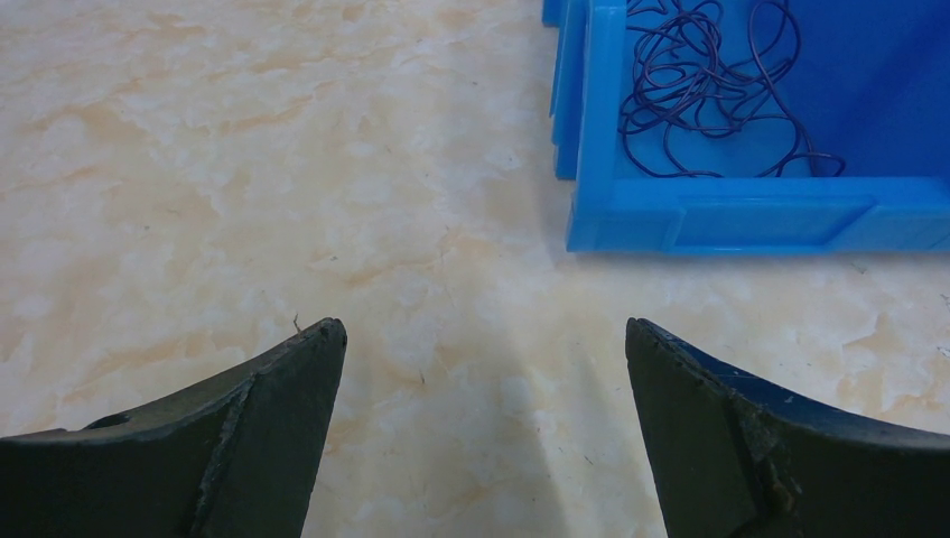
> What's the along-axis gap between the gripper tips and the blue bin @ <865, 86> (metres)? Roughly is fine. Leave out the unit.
0.12
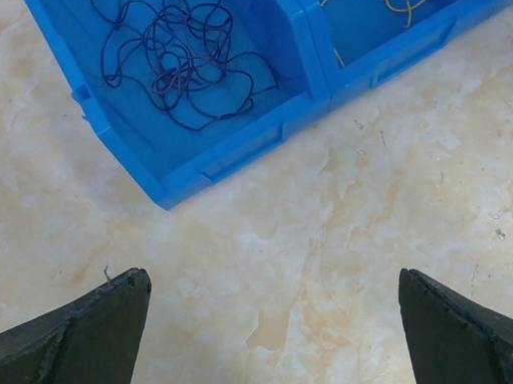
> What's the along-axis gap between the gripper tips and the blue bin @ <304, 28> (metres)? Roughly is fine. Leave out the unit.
0.19
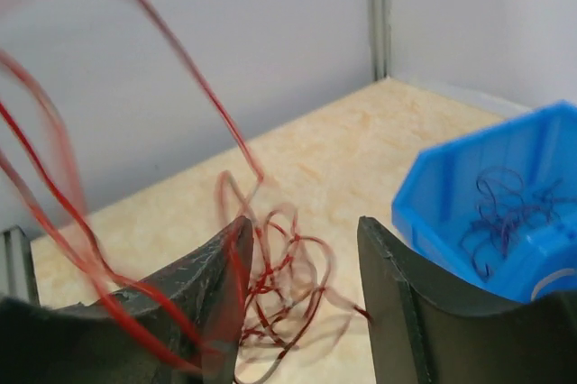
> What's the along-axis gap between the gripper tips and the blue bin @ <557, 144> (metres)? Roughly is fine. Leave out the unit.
0.25
